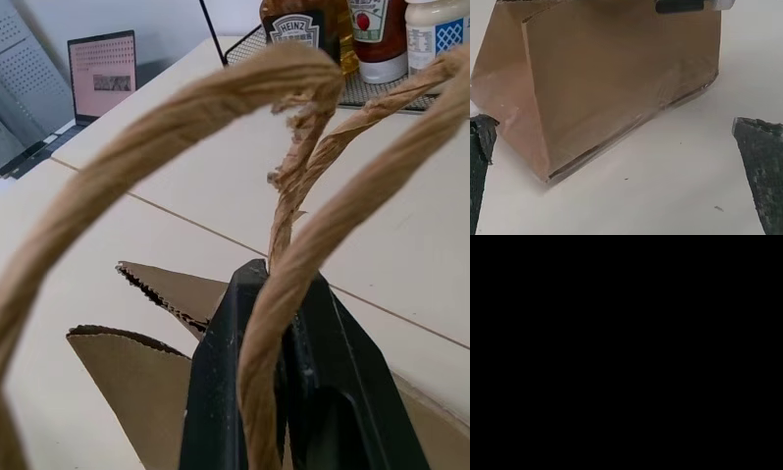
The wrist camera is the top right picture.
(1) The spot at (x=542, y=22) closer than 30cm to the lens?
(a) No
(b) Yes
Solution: b
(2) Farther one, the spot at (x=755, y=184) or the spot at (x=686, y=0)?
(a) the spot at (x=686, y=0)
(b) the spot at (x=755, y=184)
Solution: a
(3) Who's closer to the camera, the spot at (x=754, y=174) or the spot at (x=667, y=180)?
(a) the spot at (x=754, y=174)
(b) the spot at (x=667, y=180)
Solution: a
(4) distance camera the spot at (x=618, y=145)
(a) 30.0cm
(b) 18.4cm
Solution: a
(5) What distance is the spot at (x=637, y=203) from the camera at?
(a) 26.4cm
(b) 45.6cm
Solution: a
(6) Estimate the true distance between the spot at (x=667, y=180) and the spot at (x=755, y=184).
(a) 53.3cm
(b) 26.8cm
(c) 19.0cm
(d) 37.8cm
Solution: c
